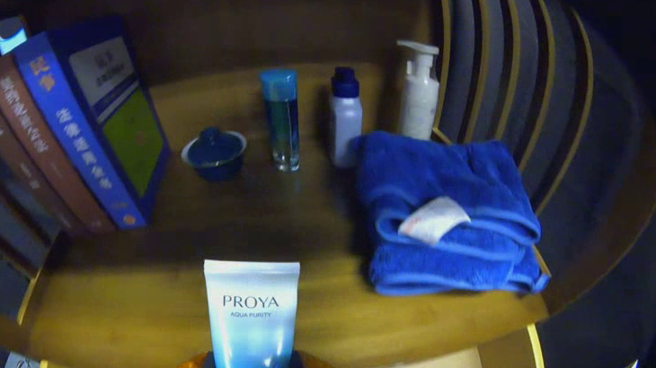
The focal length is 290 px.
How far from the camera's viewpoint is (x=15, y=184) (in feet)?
0.593

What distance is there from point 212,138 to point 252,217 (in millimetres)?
117

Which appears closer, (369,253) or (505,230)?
(505,230)

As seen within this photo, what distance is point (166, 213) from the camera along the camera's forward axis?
0.300 metres

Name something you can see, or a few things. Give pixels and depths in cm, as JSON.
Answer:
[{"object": "slim bottle", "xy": [281, 119], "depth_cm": 31.8}, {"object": "folded blue towel", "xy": [445, 215], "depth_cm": 20.8}, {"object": "white bottle", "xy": [344, 119], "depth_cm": 32.8}, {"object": "small lidded bowl", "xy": [215, 153], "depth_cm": 31.3}, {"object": "pump bottle", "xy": [419, 90], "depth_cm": 32.7}, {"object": "blue-and-white tube", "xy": [251, 350], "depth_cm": 10.5}]

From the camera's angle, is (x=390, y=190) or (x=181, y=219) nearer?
(x=390, y=190)

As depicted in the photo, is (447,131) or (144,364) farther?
(447,131)

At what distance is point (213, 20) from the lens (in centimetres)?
29.9

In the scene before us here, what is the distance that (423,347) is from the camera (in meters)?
0.190

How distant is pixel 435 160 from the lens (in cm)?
26.4

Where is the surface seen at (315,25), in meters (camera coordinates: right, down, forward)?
(0.001, -0.241, 0.335)

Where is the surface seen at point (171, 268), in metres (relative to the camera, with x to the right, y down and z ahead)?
(-0.148, 0.091, 0.240)

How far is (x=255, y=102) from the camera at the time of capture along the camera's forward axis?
39.6 centimetres

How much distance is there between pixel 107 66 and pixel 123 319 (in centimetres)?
30.0

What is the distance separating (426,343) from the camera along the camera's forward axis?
7.59 inches

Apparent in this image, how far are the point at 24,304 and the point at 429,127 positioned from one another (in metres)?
0.533

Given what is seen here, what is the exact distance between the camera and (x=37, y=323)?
15.4 centimetres

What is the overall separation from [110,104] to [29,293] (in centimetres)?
25.8
